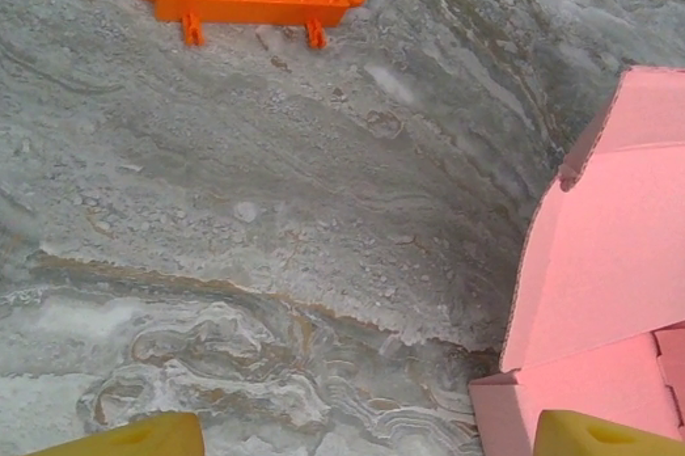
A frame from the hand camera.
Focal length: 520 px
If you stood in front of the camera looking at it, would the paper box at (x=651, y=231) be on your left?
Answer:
Yes
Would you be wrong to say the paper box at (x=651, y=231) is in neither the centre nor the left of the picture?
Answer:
No
